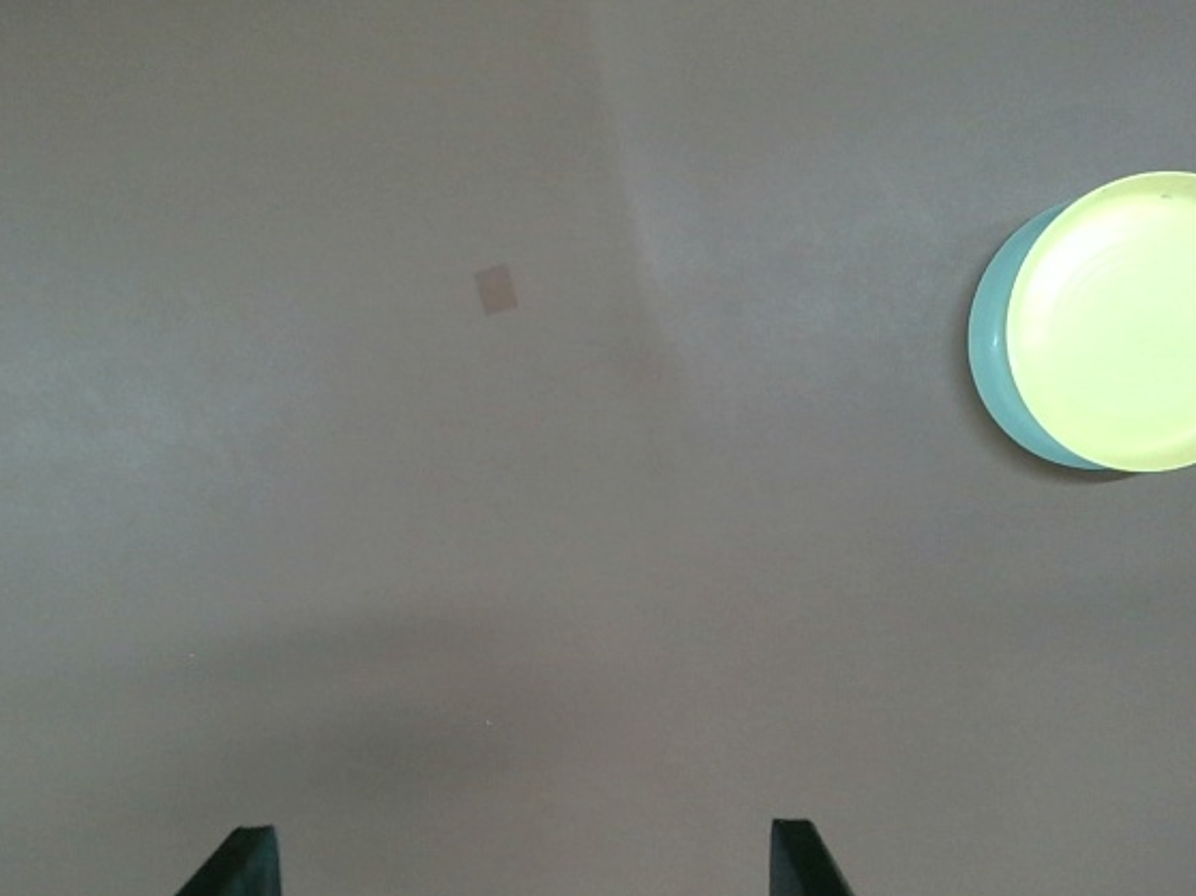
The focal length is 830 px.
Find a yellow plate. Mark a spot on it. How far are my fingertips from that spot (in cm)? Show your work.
Where the fingertips would meet: pixel (529, 837), depth ≈ 16.4 cm
Yellow plate: pixel (1134, 309), depth ≈ 52.8 cm
Forward = object depth − fingertip depth = 52.8 − 16.4 = 36.4 cm
Right of the fingertips ≈ 36.6 cm
Down from the fingertips ≈ -20.0 cm
Distance = √(forward² + right² + down²) = √(36.4² + 36.6² + (-20.0)²) = 55.4 cm
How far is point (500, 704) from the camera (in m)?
0.595
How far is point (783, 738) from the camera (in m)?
0.588
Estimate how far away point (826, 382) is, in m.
0.562
